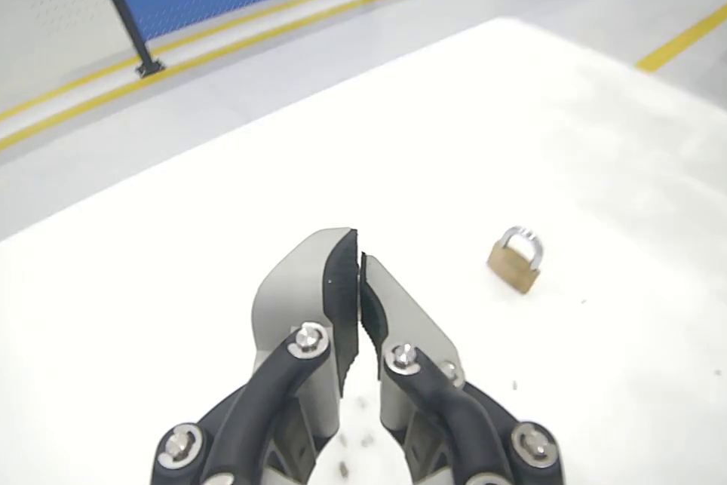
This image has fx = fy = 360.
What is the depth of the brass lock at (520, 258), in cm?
29.8
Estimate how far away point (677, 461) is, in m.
0.242
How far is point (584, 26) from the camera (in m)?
1.957
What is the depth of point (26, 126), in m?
1.511
